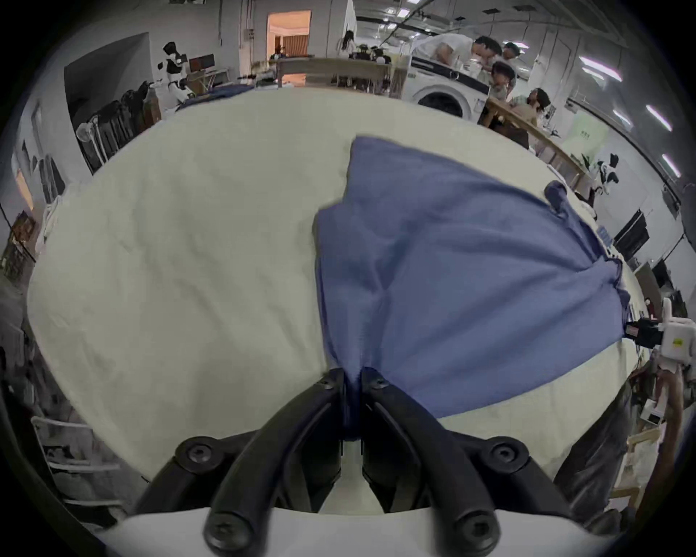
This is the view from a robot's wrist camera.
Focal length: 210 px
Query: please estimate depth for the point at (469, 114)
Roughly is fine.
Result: Roughly 96 centimetres.
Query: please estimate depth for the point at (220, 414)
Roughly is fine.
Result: Roughly 10 centimetres.
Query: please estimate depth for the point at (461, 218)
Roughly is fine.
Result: Roughly 20 centimetres.
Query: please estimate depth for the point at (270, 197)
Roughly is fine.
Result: Roughly 18 centimetres.
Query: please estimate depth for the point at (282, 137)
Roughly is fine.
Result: Roughly 25 centimetres.
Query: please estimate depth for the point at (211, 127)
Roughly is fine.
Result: Roughly 28 centimetres.
